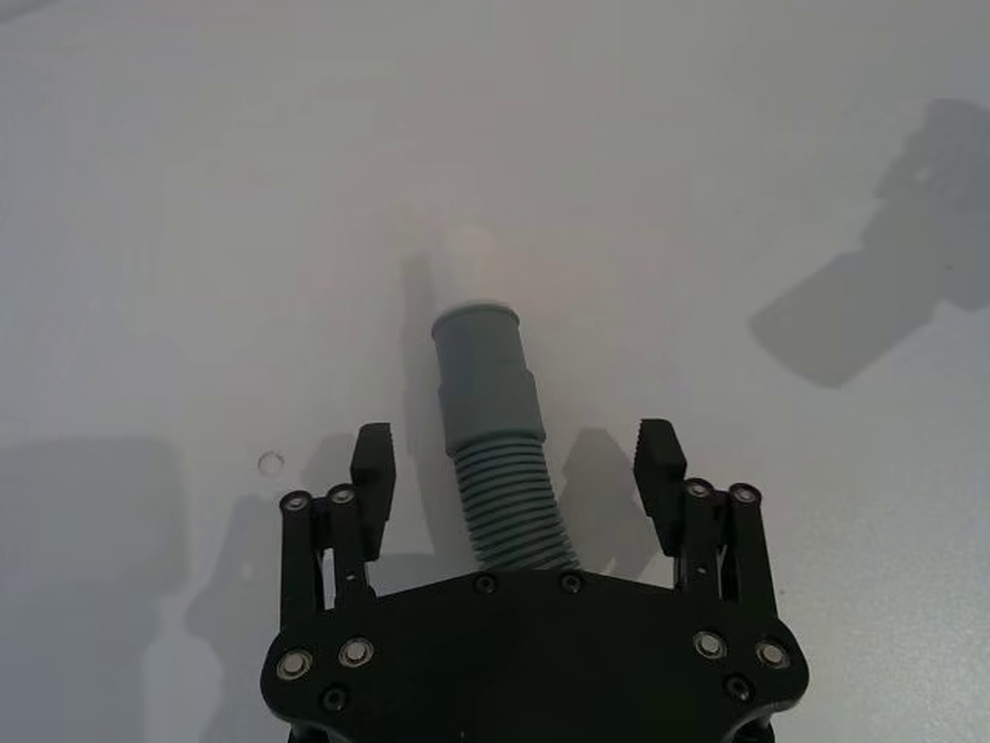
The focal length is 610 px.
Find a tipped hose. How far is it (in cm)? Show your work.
Location: (503, 497)
Edge pixels: (447, 453), (543, 430)
Apparent size = sqrt((543 - 447)**2 + (453 - 430)**2) = 99 px
Actual size ~ 2.6 cm
Distance = focal length * actual size / apparent size = 610 * 2.6 / 99 = 16.0 cm
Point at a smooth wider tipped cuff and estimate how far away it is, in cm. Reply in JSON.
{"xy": [483, 364], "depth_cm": 16.1}
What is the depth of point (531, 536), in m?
0.153
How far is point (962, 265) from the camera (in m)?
0.189
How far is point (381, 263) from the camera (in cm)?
20.9
